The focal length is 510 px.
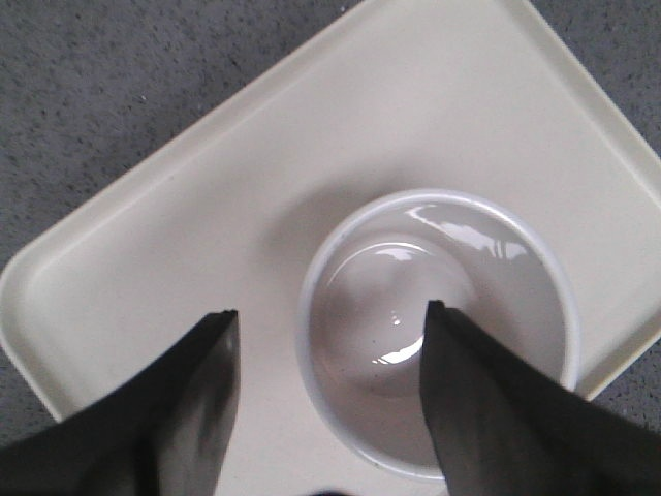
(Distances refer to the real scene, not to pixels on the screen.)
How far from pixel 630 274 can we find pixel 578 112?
0.09 metres

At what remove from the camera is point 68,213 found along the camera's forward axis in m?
0.25

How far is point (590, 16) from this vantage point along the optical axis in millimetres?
281

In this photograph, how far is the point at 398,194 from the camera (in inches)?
6.88

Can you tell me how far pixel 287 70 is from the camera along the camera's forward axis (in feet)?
0.84

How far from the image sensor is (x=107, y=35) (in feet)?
0.87

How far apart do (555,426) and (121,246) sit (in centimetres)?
22.3

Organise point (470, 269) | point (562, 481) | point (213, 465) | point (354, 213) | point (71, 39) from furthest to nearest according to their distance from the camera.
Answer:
point (71, 39), point (470, 269), point (354, 213), point (213, 465), point (562, 481)

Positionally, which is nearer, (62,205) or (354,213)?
(354,213)

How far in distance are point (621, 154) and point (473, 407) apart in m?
0.23

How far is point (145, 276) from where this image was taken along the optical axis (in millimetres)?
248

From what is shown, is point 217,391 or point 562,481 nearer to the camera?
point 562,481

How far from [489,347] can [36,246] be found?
0.717 ft

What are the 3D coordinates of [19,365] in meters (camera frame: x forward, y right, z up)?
(0.229, -0.140, -0.063)

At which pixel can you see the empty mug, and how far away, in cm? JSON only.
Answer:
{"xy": [454, 290], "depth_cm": 25.3}

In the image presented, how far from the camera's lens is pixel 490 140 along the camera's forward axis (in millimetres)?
266

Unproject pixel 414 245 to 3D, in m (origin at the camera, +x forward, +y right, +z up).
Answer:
(0.253, 0.042, -0.010)

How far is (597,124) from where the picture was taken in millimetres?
269

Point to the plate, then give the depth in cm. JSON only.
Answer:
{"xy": [208, 207], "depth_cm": 25.4}
